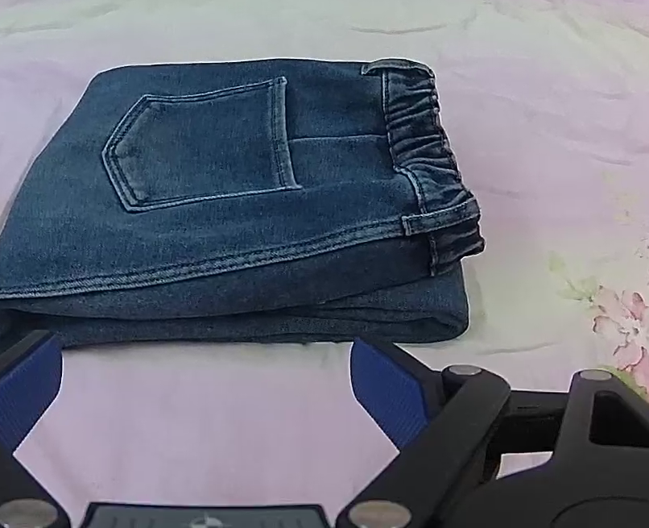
Operator: Identify the one closer to the camera: the point at (154, 137) or the point at (150, 407).
[a] the point at (150, 407) [b] the point at (154, 137)
Robot: a
Operator: Does the point at (135, 209) lie farther from the camera than the point at (287, 111)?
[a] No [b] Yes
Robot: a
Operator: i need the depth for the point at (312, 93)
[a] 18.0 cm [b] 36.8 cm
Robot: b
Operator: Please estimate how far the point at (150, 407) lies from the point at (563, 259).
[a] 51.8 cm [b] 25.2 cm
Robot: b
